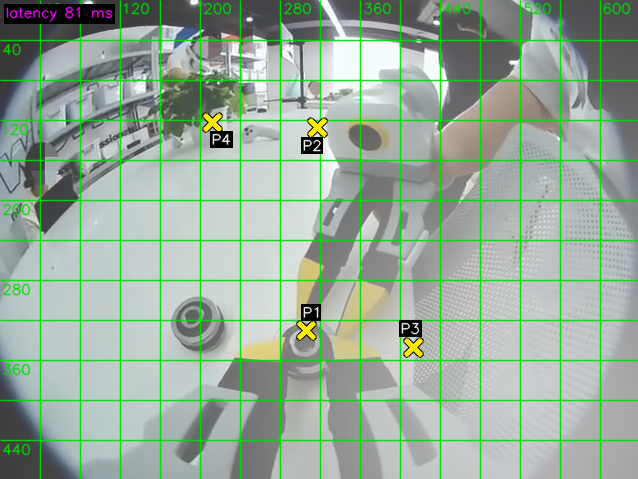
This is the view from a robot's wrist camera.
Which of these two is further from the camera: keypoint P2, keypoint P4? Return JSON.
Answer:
{"answer": "keypoint P2"}
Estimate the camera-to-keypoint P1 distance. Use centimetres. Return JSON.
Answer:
{"answer_cm": 12.8}
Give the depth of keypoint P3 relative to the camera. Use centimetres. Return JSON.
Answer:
{"answer_cm": 13.7}
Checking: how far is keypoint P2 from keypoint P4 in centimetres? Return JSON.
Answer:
{"answer_cm": 41.5}
